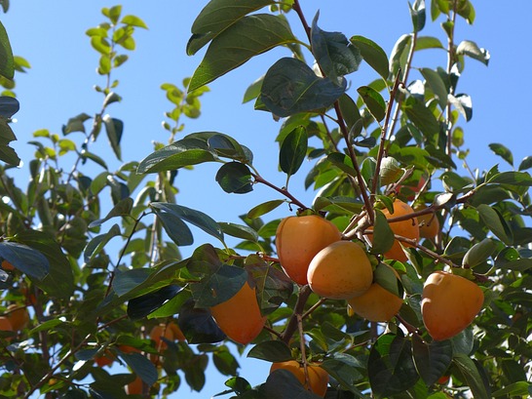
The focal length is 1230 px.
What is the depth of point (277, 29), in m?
1.278
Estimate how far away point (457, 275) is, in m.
1.316
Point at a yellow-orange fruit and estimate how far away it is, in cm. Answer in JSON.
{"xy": [303, 243], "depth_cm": 127.5}
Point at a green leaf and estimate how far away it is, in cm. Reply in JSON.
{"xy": [241, 46], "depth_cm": 127.9}
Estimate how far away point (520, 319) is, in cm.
181.4
